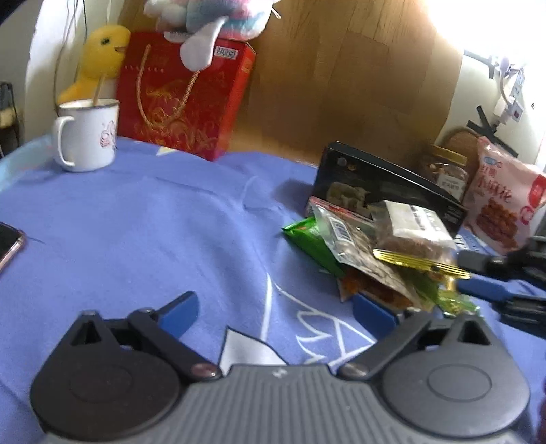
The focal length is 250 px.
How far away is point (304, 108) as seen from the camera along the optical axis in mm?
443

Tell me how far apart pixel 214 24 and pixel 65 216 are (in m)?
0.295

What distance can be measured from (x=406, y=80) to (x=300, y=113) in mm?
230

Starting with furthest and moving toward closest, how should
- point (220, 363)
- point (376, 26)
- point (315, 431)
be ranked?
point (376, 26)
point (220, 363)
point (315, 431)

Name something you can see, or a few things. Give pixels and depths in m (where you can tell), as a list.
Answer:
- black box (385, 184): 0.256 m
- pink snack bag (504, 202)
- phone (8, 244)
- white mug (87, 135): 0.218 m

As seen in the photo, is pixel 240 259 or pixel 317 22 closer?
pixel 240 259

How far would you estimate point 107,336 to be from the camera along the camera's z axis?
2.57 inches

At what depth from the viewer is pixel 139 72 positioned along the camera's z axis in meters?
0.293

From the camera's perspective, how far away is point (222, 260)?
0.193m

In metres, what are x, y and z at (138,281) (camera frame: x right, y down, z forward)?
(-0.098, 0.032, 0.154)

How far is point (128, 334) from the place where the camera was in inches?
2.98

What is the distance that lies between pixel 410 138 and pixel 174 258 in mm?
501

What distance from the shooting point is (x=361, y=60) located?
14.87 inches

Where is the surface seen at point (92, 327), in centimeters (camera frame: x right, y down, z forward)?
(-7.0, 3.5, 7.1)

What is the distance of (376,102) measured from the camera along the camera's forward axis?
0.422 m

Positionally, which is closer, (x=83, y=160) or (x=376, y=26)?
(x=83, y=160)

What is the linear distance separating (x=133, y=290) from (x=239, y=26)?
361mm

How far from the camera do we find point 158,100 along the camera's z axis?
32.2 centimetres
